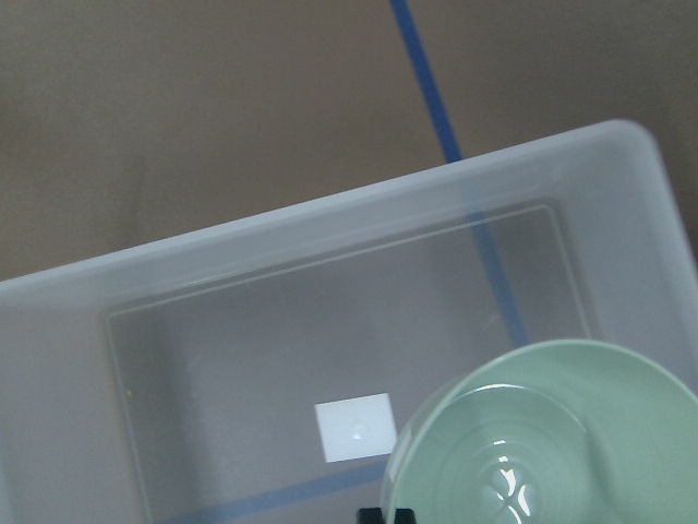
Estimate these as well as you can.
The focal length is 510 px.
pixel (129, 268) distance from lens (mm)	235
depth reading for pixel (165, 297) (mm)	325
range to pixel (380, 46) (mm)	315
